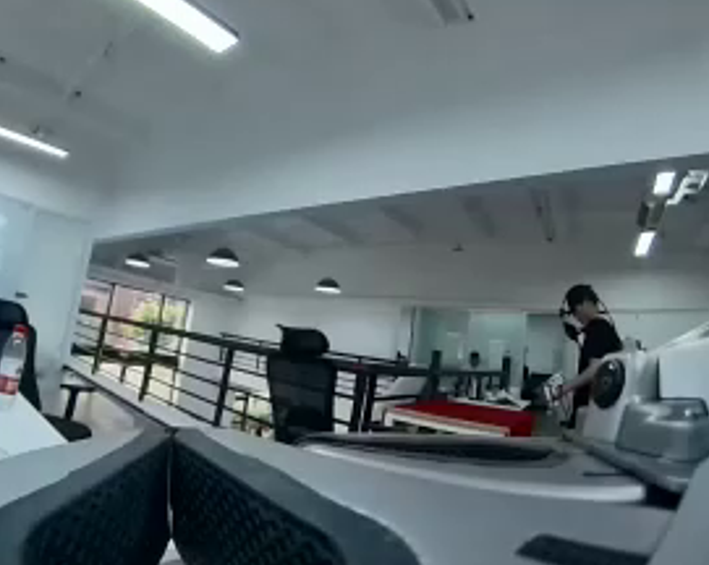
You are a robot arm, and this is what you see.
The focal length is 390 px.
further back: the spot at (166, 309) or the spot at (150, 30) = the spot at (166, 309)
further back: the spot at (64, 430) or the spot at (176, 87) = the spot at (176, 87)
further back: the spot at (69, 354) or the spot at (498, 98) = the spot at (69, 354)
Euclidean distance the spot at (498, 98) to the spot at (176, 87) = 3.31 meters
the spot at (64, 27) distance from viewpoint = 2.64 meters
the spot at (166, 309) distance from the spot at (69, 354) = 1.64 meters
